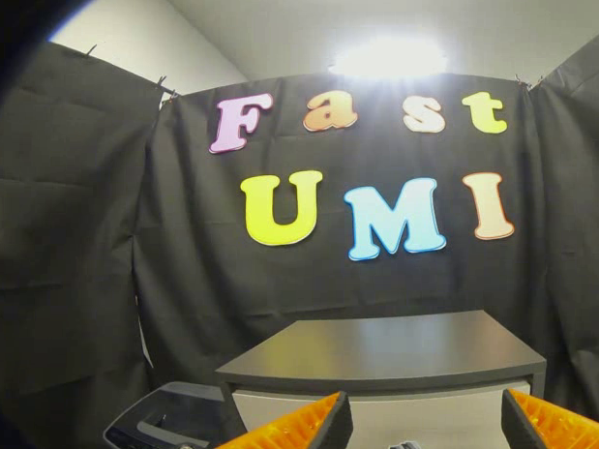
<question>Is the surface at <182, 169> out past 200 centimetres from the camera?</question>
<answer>No.</answer>
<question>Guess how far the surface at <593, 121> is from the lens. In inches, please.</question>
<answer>27.4 inches.</answer>
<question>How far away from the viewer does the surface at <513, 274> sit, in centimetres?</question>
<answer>93.8 centimetres.</answer>
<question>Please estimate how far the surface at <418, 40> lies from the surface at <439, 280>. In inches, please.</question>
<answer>104.6 inches.</answer>
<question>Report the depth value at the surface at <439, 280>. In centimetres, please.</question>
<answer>101.9 centimetres.</answer>
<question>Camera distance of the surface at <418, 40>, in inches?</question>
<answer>93.6 inches.</answer>
